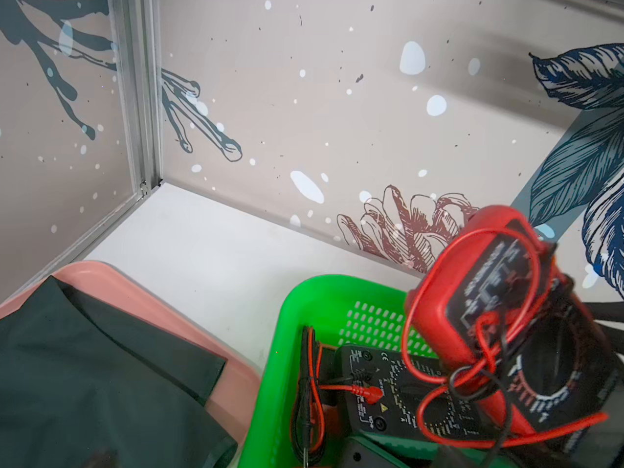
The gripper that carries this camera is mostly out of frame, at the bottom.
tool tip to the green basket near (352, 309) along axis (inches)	8.5
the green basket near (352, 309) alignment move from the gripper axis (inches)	3.0 to the right, 3.5 down
